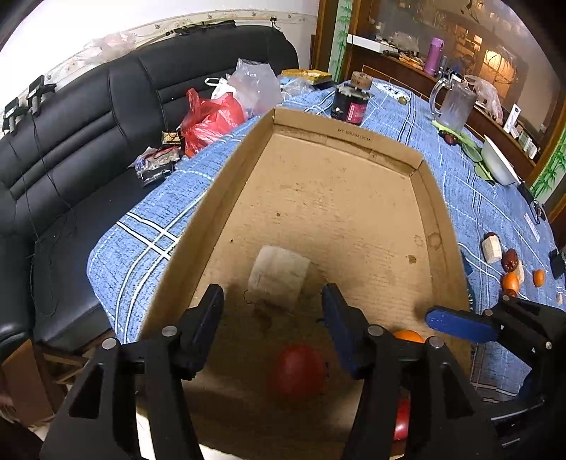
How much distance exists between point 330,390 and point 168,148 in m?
0.876

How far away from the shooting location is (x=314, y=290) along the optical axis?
0.471 feet

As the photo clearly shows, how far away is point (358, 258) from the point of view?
0.530ft

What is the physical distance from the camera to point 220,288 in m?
0.112

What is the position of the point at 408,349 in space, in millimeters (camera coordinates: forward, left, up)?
(64, -53, -46)

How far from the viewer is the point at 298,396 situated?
87mm

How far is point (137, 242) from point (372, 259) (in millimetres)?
190

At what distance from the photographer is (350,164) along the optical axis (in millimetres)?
234

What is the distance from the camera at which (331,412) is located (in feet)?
0.316

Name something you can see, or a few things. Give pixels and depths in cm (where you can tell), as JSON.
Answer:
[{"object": "red fruit", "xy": [299, 372], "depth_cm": 9.1}, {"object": "black sofa", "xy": [88, 134]}, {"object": "white bowl", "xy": [499, 163]}, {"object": "blue checked cloth", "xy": [460, 198]}, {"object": "dark jar", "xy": [350, 103], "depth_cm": 27.8}, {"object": "pale block", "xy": [278, 276]}]

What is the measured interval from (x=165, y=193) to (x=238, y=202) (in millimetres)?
73

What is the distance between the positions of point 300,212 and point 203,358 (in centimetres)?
13.8

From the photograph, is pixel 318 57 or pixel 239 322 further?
pixel 318 57

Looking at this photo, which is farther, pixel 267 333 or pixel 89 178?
pixel 89 178

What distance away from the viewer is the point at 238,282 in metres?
0.143

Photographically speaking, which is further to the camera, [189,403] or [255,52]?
[255,52]

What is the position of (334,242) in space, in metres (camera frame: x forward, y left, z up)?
(0.168, -0.049, -0.008)

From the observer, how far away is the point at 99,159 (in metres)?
0.628
